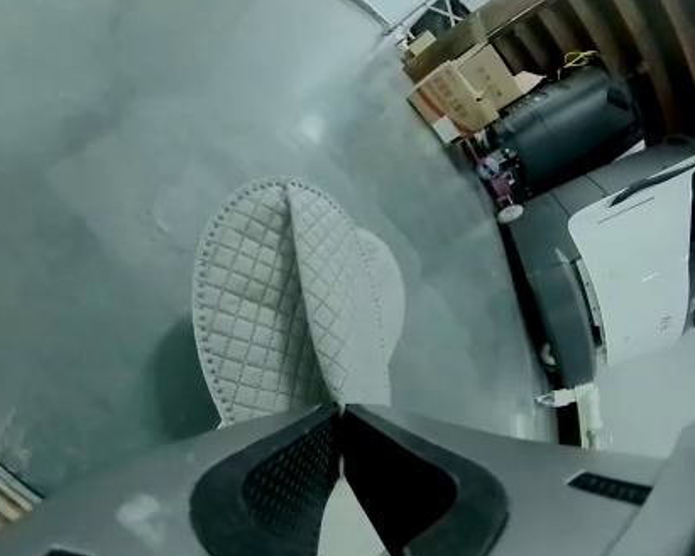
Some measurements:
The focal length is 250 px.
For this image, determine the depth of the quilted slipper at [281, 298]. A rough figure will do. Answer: Around 12 centimetres.
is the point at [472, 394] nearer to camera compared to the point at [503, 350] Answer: Yes.
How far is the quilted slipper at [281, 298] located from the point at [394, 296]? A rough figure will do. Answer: Around 17 centimetres.
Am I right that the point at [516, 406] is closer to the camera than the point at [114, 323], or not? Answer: No.
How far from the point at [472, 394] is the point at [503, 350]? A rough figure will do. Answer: Around 23 centimetres.
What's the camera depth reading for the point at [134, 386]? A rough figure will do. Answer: Around 10 centimetres.
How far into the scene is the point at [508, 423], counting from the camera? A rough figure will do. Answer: Around 41 centimetres.
